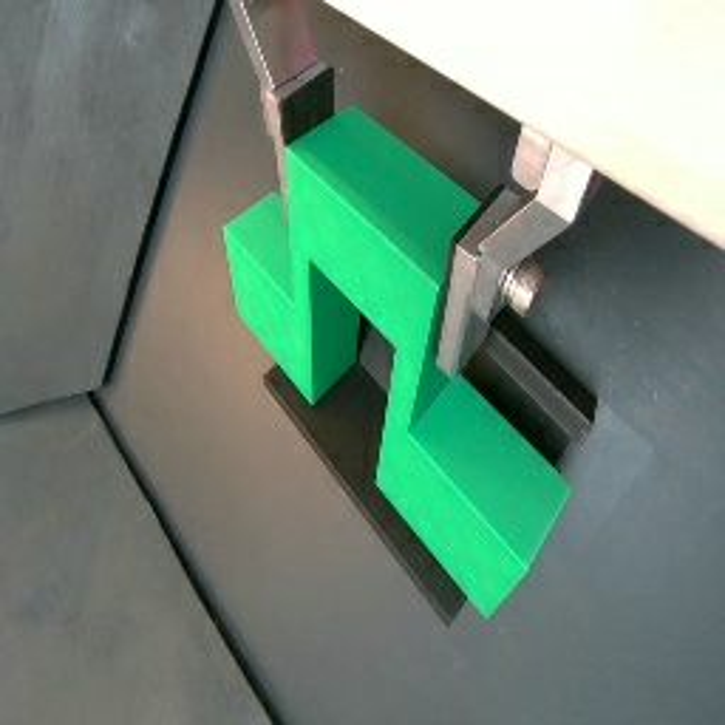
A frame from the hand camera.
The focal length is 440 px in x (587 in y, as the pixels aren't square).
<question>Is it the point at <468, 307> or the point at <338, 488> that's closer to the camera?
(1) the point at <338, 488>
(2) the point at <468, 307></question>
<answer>2</answer>
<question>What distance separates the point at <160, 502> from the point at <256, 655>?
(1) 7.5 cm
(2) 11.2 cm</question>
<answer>2</answer>
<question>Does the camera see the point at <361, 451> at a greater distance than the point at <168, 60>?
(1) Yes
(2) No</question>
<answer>2</answer>
